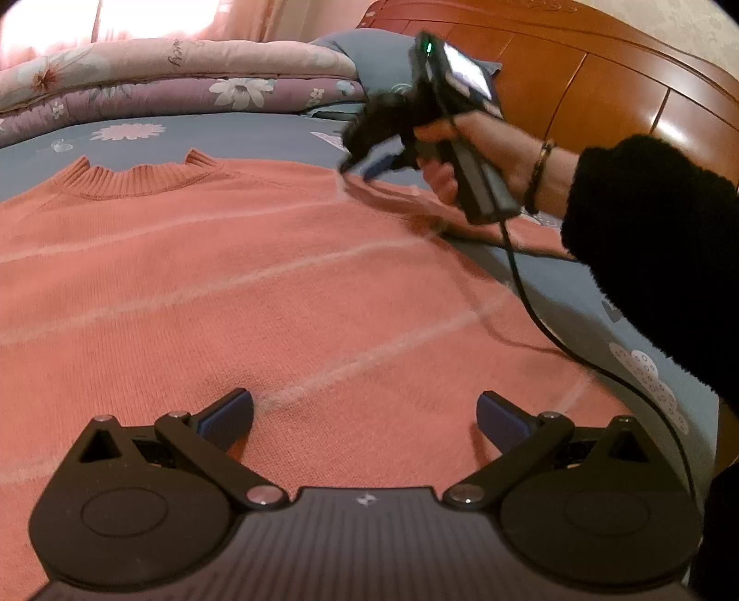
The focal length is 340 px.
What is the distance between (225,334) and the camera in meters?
0.169

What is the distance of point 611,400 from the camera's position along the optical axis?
0.200 m

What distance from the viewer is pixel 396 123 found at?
0.286 m

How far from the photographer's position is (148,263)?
0.193 metres

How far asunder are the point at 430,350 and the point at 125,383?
0.165 meters

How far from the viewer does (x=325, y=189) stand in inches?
13.69

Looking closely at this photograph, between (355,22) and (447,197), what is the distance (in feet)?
6.037

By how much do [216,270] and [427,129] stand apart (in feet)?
0.697

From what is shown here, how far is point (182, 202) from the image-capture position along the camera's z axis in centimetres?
26.6

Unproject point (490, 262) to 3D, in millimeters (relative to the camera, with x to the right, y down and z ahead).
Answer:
(123, -48, 324)

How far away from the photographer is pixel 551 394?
193 mm

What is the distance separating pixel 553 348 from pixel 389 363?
135mm

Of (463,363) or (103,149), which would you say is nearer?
(463,363)

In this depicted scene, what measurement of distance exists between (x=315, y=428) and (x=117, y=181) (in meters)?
0.318

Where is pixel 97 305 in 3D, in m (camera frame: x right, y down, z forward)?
(-0.155, -0.003, 0.154)

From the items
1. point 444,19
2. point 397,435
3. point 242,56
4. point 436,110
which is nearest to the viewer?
point 397,435

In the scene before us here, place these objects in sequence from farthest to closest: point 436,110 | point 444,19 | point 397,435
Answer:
point 444,19, point 436,110, point 397,435

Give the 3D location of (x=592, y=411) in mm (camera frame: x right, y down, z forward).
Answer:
(154, 68, 189)

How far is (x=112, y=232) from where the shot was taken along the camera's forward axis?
0.207m

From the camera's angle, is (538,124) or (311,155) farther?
(538,124)

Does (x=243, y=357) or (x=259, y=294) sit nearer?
(x=243, y=357)

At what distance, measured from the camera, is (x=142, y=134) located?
43.8 cm
